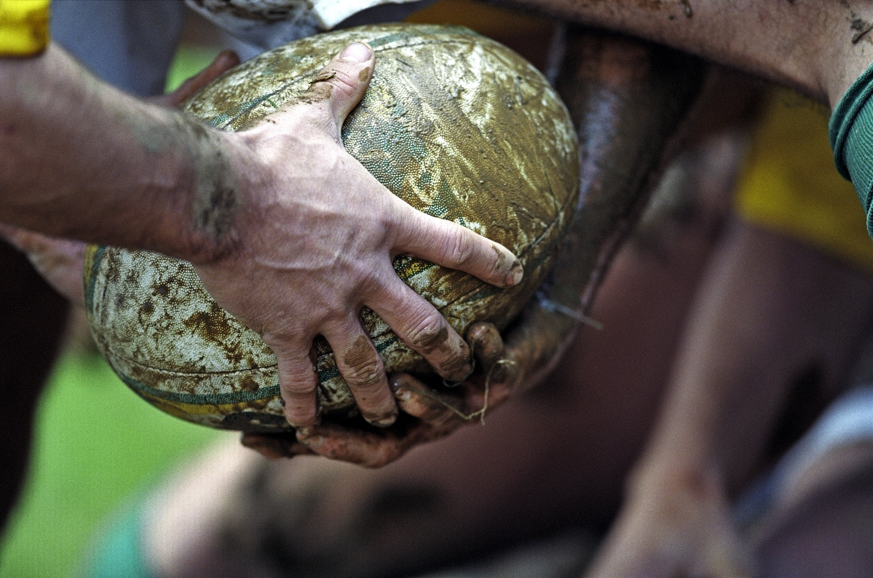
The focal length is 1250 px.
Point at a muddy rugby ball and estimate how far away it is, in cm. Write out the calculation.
Position in the image: (419, 154)
Edges: (119, 374), (548, 84)
Size in the image = sqrt((548 - 119)^2 + (374 - 84)^2) = 518 px
Actual size: about 27.0 cm
Depth = focal length * actual size / size in the image = 1250 * 27.0 / 518 = 65.2 cm
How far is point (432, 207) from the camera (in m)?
0.63
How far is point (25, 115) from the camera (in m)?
0.51
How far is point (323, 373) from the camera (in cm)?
64.0
